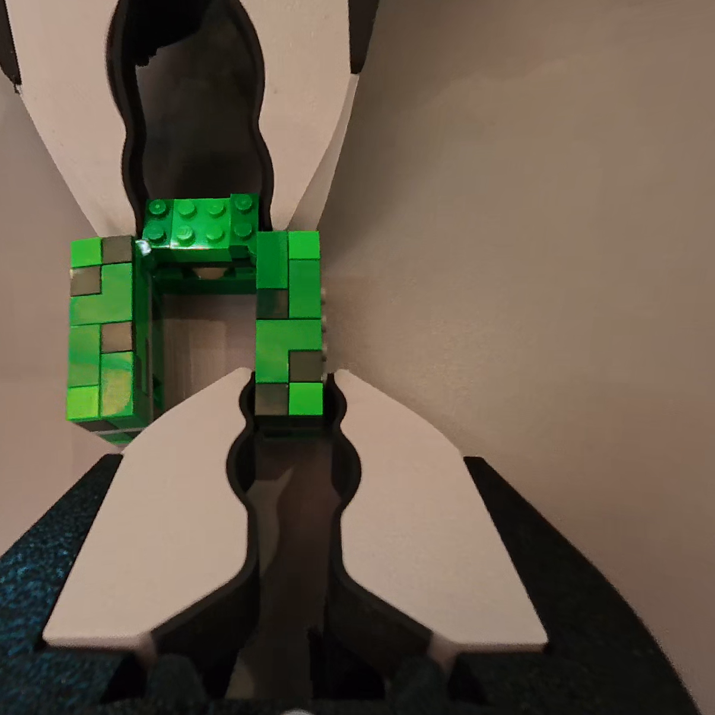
Compute the depth of the studded cross block at pixel (200,231) in camera coordinates. [mm] Leave out the unit. -> 130
How far into the scene is the green U-shaped lego build at pixel (102,333), counting from the camera? [mm] Leave out the unit. -> 111
Does the camera see the grey table at pixel (586,271) at a greater distance than the point at (643,0)? -> no
